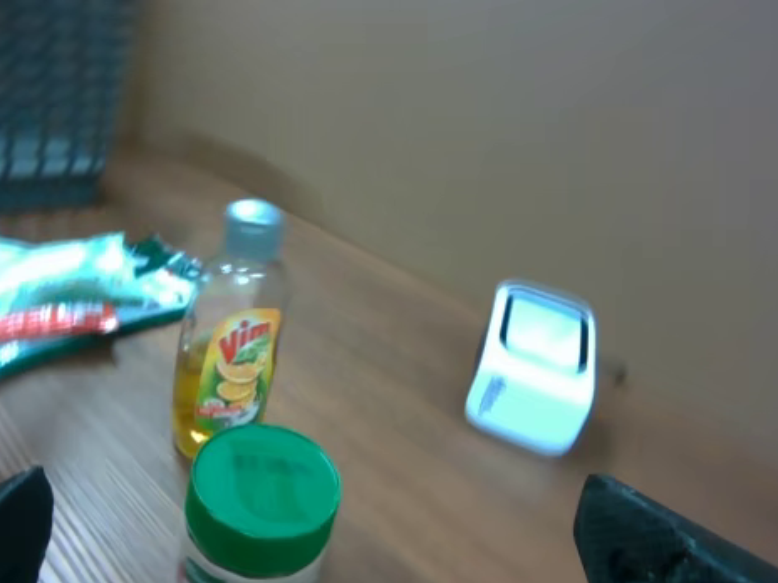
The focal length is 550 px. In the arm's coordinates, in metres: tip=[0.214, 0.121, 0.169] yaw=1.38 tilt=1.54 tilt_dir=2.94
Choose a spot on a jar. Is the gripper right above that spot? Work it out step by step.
Jar: at (265, 491)
Where the gripper would land: below the image
Offset right in the image ≈ 0.002 m
Offset up in the image ≈ 0.099 m
Image right, in the arm's axes = (cos(yaw), sin(yaw)) = (cos(1.38), sin(1.38)) = (0.190, 0.982)
Image up, in the arm's axes = (-sin(yaw), cos(yaw)) = (-0.982, 0.190)
Move = offset right * image right + offset up * image up = 0.002 * (0.190, 0.982) + 0.099 * (-0.982, 0.190) = (-0.097, 0.021) m
New position = tip + move = (0.214, 0.121) + (-0.097, 0.021) = (0.117, 0.142) m
Distance to move = sqrt((-0.097)^2 + 0.021^2) = 0.099 m
Lined up (within 0.02 m)? 0.099 >= 0.02, so no
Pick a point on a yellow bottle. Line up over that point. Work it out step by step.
Yellow bottle: at (228, 340)
Where the gripper would land: below the image
Offset right in the image ≈ -0.030 m
Offset up in the image ≈ 0.196 m
Image right, in the arm's axes = (cos(yaw), sin(yaw)) = (cos(1.38), sin(1.38)) = (0.190, 0.982)
Image up, in the arm's axes = (-sin(yaw), cos(yaw)) = (-0.982, 0.190)
Move = offset right * image right + offset up * image up = -0.030 * (0.190, 0.982) + 0.196 * (-0.982, 0.190) = (-0.198, 0.008) m
New position = tip + move = (0.214, 0.121) + (-0.198, 0.008) = (0.016, 0.129) m
Distance to move = sqrt((-0.198)^2 + 0.008^2) = 0.198 m
Lined up before the move (within 0.02 m)? 0.198 >= 0.02, so no
